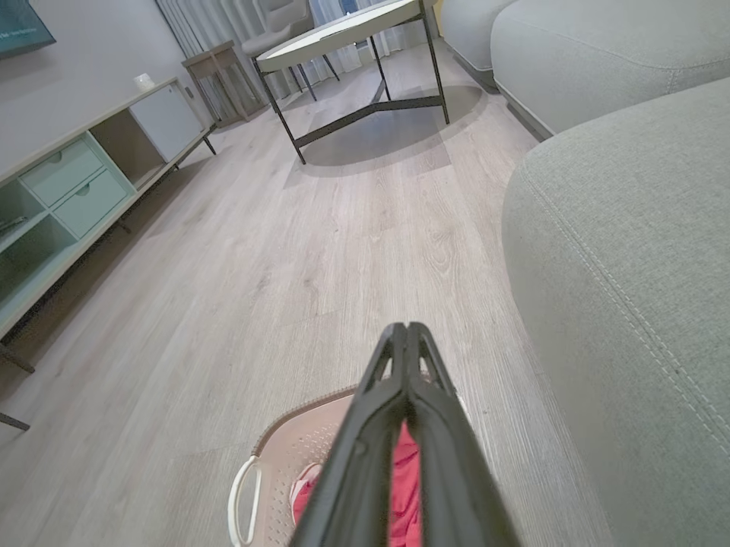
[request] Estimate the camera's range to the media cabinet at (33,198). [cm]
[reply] 148cm
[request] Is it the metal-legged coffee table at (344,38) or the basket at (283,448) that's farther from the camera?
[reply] The metal-legged coffee table
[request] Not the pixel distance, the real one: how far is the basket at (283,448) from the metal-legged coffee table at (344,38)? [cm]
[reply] 150cm
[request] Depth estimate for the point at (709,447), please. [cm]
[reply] 21cm
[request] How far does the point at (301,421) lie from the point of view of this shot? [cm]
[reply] 56cm
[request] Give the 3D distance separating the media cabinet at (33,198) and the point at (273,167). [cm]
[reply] 97cm
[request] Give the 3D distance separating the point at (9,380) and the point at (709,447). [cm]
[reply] 184cm
